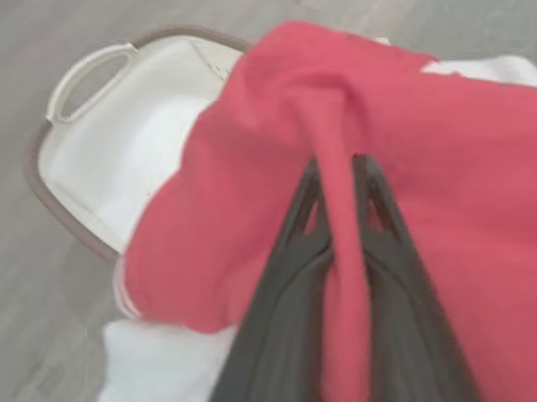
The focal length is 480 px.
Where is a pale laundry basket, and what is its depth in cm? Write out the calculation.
Location: (89, 75)
Edge pixels: (59, 221), (174, 27)
Size in the image = sqrt((174 - 59)^2 + (221 - 27)^2) = 226 px
True size: about 24.2 cm
Distance = focal length * true size / size in the image = 480 * 24.2 / 226 = 51.4 cm
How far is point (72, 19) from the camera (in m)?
0.830
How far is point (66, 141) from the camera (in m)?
0.497
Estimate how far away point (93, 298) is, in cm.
54.0
